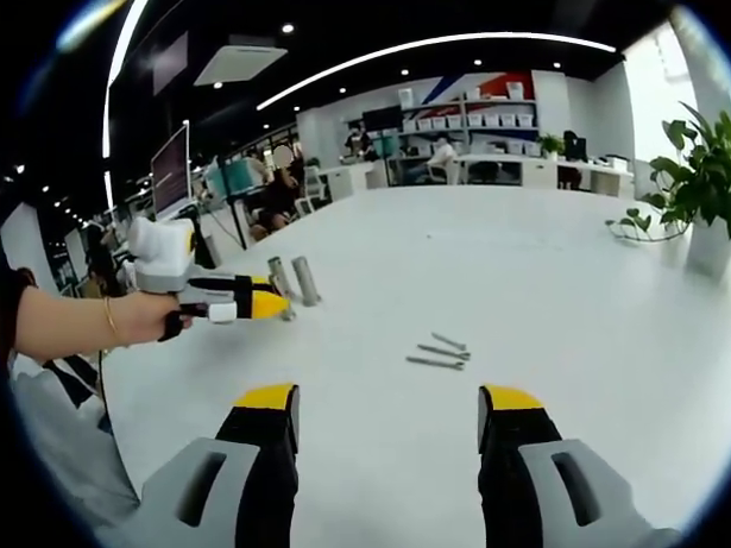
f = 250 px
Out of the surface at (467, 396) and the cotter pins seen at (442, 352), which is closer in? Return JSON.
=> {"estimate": "surface at (467, 396)"}
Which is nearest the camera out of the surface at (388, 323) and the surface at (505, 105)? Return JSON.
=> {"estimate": "surface at (388, 323)"}
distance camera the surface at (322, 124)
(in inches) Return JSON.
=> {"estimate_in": 209.9}
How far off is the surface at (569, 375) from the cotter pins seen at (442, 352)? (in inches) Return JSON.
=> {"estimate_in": 4.8}
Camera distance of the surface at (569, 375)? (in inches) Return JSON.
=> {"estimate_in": 5.8}
